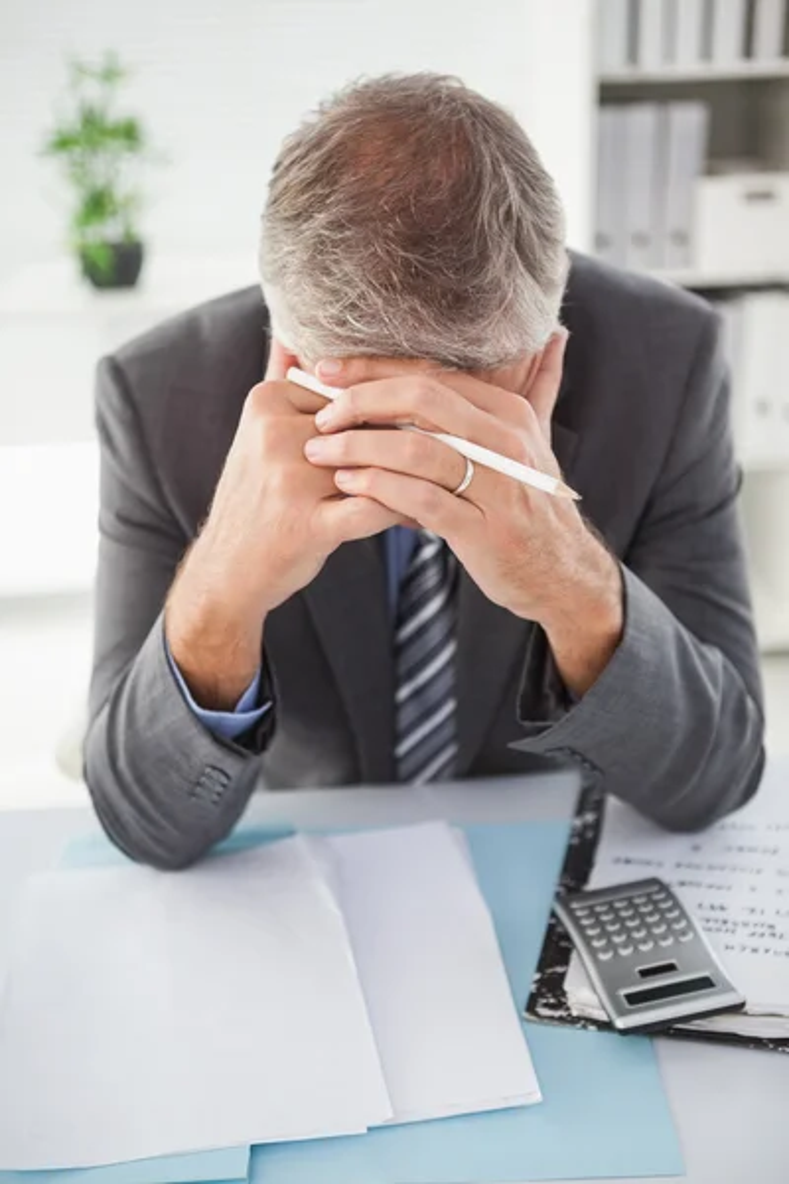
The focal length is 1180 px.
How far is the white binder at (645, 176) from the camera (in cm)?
238.1
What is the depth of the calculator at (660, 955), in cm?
87.7
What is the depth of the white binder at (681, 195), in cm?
237.1
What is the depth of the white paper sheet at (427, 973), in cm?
88.8
